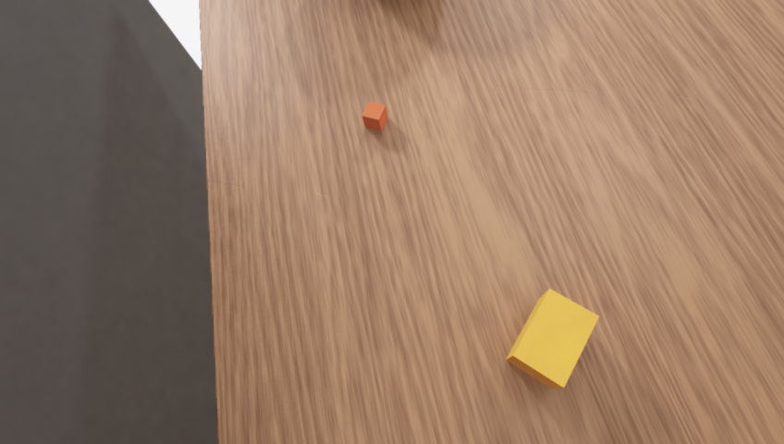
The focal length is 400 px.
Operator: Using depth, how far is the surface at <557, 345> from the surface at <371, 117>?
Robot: 23.7 cm
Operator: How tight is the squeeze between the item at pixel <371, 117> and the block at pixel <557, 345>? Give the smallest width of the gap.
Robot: 20.0 cm
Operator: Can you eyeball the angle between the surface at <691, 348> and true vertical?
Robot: 90°
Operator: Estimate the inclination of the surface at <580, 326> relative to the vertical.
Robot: 90°
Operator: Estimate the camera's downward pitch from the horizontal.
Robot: 66°
